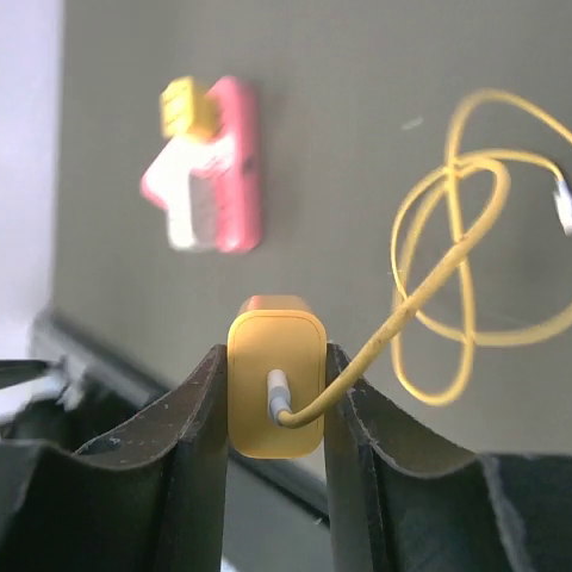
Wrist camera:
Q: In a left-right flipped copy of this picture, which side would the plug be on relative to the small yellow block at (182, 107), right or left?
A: Left.
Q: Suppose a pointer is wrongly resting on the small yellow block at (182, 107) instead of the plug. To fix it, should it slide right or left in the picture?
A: Right.
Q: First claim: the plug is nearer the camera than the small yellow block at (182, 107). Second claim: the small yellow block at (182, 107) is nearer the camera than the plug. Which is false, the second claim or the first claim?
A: The second claim.
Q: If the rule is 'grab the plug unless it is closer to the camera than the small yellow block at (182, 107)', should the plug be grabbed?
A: No.
